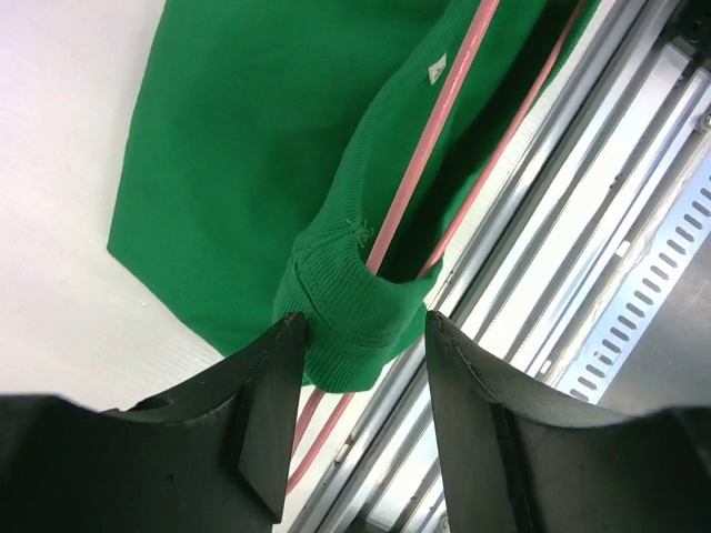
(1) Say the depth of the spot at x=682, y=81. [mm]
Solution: 304mm.
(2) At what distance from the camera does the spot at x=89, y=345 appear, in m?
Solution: 0.282m.
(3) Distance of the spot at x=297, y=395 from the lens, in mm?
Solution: 131mm.
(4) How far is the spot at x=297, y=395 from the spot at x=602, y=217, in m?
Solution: 0.276m.
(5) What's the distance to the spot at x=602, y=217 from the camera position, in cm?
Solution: 31.2cm.
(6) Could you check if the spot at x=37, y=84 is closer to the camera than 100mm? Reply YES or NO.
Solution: NO.
